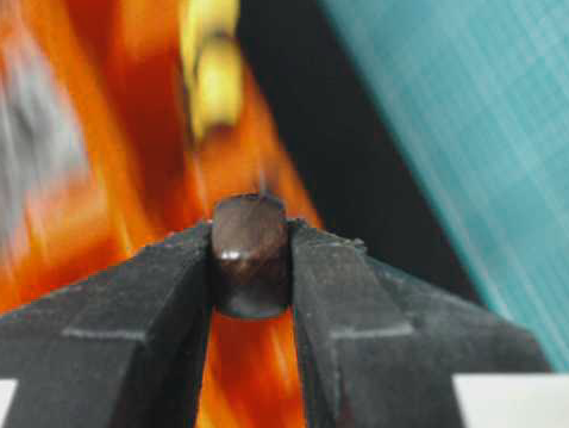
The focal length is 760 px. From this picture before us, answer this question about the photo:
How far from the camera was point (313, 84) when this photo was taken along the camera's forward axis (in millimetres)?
658

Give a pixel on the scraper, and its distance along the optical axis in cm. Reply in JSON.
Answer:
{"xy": [251, 262], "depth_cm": 14.1}

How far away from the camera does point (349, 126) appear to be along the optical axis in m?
0.64

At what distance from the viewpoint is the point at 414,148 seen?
584 mm

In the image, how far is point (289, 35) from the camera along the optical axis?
0.67 metres

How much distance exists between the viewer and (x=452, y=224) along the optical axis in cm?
57.2

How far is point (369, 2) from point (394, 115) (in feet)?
0.29

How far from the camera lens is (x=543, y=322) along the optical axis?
52.7cm

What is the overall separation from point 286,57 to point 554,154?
0.896 ft

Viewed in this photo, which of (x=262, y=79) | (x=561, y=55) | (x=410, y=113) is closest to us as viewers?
(x=561, y=55)

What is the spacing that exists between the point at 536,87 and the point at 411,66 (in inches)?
4.22

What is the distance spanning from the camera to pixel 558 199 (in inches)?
19.48

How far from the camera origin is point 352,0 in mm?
597

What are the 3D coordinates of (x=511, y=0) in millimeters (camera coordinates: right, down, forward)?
(146, -137, 487)

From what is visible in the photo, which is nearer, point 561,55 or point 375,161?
point 561,55

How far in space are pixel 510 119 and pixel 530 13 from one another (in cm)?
7.1

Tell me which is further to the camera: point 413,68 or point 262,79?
point 262,79

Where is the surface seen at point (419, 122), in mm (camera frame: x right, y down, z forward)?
(102, -69, 574)
